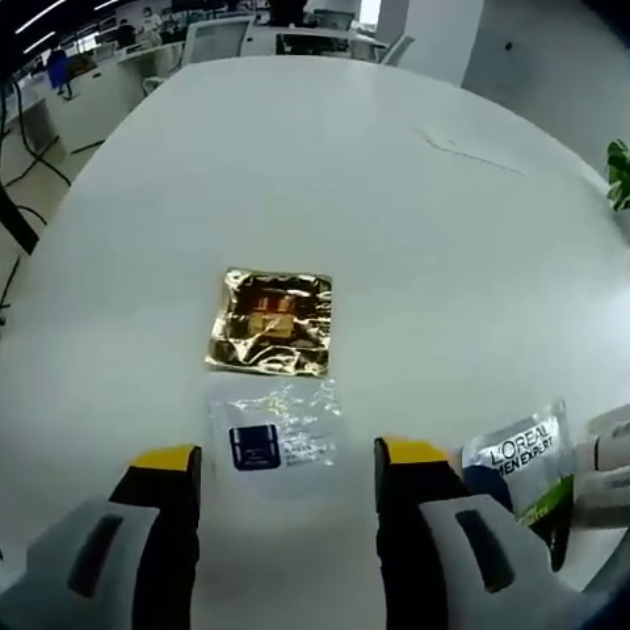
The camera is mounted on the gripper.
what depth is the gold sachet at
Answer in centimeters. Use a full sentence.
The depth of the gold sachet is 15.3 cm.
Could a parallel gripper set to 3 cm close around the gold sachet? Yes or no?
No.
